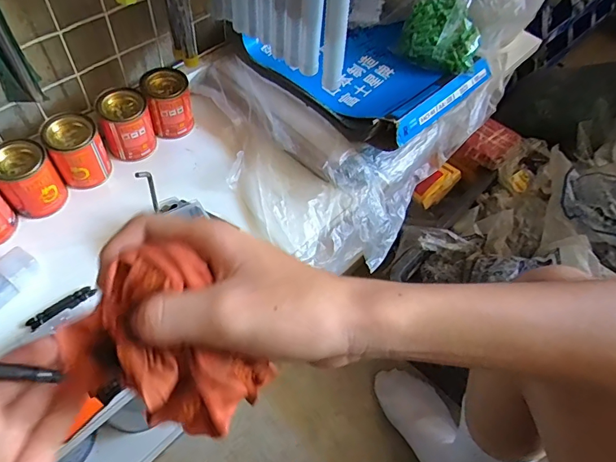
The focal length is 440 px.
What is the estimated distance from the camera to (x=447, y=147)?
62.4cm

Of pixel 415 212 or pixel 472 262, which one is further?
pixel 415 212

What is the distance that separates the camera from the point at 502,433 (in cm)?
46.4

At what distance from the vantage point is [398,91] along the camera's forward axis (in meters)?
0.561

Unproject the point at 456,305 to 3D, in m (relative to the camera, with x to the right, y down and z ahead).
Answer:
(0.079, 0.040, 0.238)

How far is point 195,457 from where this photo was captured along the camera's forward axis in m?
0.680

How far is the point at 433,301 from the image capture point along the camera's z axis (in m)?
0.233

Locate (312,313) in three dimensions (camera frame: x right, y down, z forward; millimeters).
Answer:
(2, 39, 211)

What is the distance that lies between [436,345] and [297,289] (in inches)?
3.26

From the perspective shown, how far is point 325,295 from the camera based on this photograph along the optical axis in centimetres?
21.8

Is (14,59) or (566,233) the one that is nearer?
(14,59)

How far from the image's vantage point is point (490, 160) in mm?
813

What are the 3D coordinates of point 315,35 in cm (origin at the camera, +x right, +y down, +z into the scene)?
(0.7, -19.7, 44.1)

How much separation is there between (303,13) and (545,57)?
109.7 centimetres

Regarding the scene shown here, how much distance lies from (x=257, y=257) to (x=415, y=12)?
0.503 metres

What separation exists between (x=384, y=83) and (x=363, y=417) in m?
0.536

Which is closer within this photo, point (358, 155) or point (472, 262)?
point (358, 155)

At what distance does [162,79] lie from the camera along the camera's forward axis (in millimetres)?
525

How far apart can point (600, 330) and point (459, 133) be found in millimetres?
422

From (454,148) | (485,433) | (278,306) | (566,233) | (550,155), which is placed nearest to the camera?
(278,306)

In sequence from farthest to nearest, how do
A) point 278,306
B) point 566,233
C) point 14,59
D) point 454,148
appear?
point 566,233, point 454,148, point 14,59, point 278,306

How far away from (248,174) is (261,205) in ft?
0.156

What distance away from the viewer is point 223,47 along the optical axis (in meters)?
0.599
